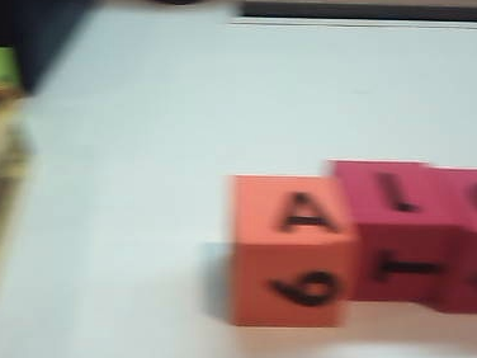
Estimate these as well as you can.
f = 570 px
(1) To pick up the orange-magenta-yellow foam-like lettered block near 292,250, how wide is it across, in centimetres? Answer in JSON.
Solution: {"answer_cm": 5.3}
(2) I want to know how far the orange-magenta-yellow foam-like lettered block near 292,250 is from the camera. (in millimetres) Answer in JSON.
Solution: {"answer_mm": 240}
